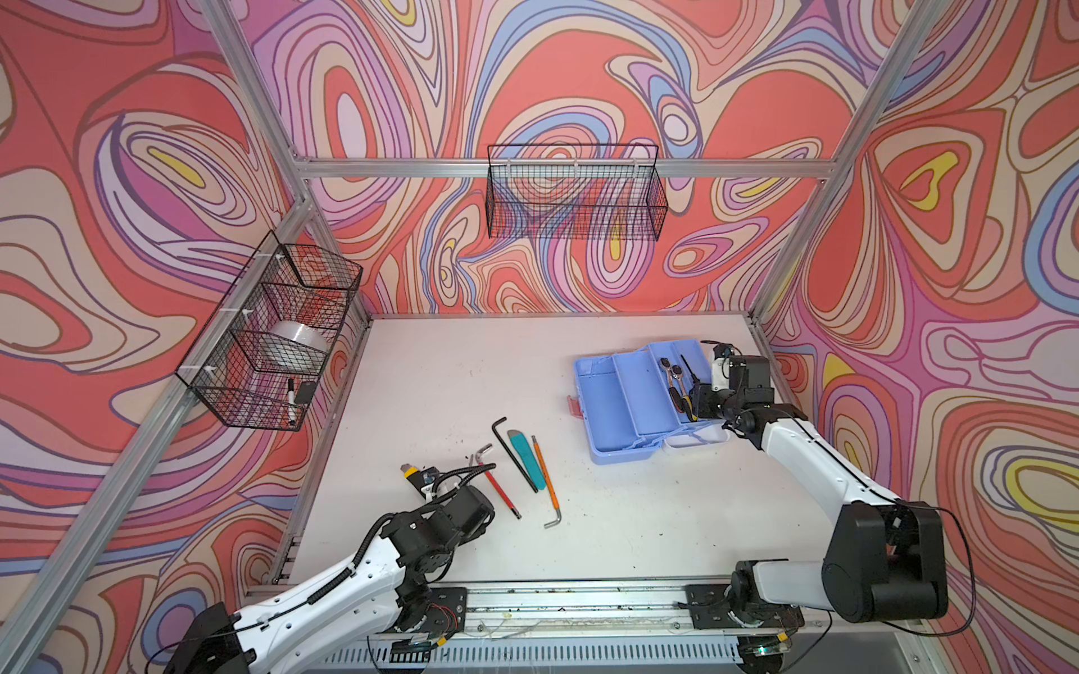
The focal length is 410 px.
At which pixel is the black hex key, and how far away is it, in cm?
(494, 429), 98.8 cm
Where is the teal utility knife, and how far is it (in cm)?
(524, 449), 95.5 cm
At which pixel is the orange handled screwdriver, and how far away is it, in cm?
(538, 450), 95.2 cm
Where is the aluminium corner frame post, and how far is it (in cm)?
(921, 21), 72.1 cm
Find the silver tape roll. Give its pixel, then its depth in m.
(298, 330), 0.755 m
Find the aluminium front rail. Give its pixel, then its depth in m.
(520, 608), 0.762 m
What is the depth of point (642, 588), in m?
0.79
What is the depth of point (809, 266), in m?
1.05
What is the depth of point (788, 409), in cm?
63.9
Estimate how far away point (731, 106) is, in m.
0.86
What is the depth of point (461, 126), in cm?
88.0
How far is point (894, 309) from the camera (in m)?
0.79
